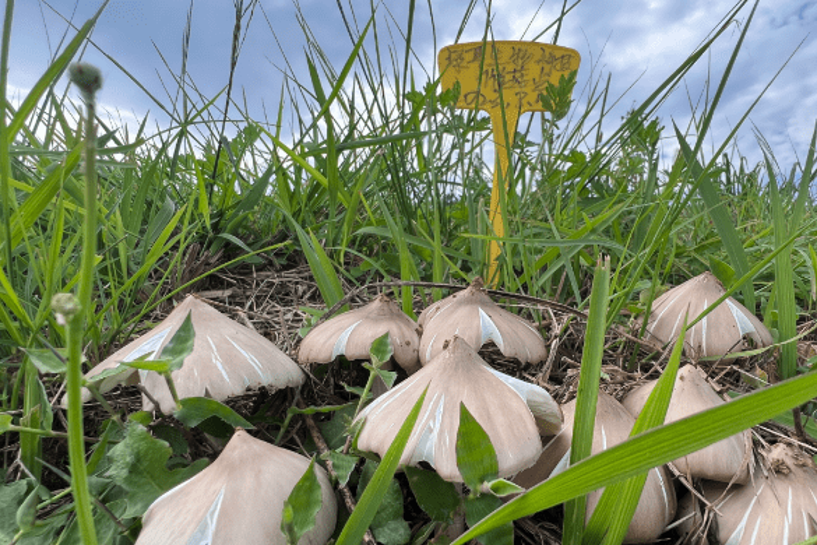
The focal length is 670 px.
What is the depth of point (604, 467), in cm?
16.7
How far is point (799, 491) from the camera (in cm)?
23.3
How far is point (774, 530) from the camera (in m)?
0.227
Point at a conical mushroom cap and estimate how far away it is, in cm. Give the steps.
Pixel: (205, 362)
Endpoints: (88, 373), (298, 365)
Apparent size = √((298 − 88)² + (373 − 365)²) = 210 px
Physical size ≈ 8.1 cm
Depth = focal length × physical size / apparent size = 670 × 8.1 / 210 = 25.8 cm
